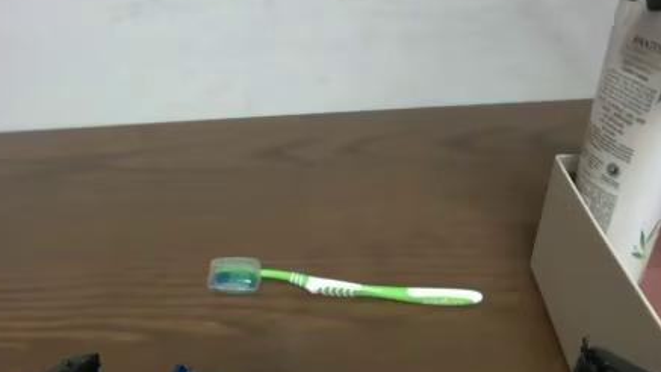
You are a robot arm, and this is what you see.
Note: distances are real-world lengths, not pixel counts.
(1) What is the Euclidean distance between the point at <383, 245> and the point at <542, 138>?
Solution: ~259 millimetres.
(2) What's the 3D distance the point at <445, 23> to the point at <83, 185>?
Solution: ~422 millimetres.
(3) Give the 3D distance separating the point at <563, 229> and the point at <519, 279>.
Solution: ~68 millimetres.
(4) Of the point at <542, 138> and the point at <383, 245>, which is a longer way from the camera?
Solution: The point at <542, 138>.
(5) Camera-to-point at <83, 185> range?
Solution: ~477 millimetres.
